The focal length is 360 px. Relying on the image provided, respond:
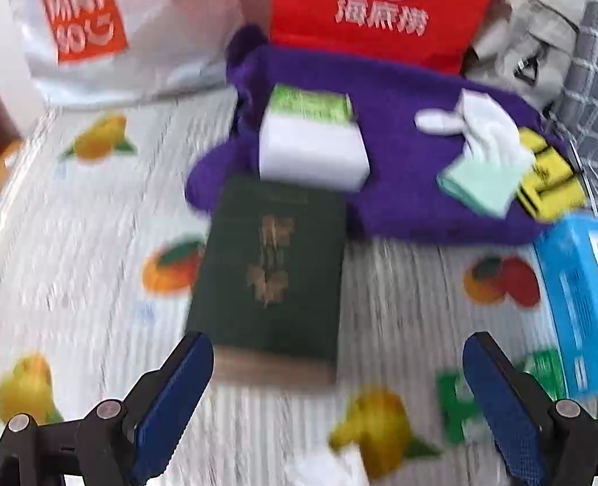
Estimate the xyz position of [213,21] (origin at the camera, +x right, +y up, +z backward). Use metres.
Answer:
(-0.088, 0.209, -0.284)

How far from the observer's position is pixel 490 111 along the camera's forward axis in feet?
0.951

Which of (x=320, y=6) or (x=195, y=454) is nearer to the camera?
(x=195, y=454)

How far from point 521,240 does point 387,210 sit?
13.9cm

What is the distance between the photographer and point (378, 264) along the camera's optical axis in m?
0.264

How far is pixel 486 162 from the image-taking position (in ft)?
1.006

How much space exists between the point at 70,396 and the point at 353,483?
0.196m

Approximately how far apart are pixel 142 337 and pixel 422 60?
39.0cm

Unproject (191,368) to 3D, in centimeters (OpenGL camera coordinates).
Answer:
(-3.2, -3.6, -9.5)

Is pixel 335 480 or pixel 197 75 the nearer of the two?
pixel 335 480

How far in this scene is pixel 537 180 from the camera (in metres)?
0.285

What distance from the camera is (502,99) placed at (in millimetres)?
358

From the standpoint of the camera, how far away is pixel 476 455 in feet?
0.631

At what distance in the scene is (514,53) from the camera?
33.6 cm

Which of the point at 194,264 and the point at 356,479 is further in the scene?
the point at 194,264

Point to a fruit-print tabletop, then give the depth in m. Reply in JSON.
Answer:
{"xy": [74, 255], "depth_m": 0.244}

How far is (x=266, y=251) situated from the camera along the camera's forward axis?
19.0 cm

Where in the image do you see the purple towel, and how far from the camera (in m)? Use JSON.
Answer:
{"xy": [403, 198], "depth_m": 0.258}

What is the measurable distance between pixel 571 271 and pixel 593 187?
6.97 inches
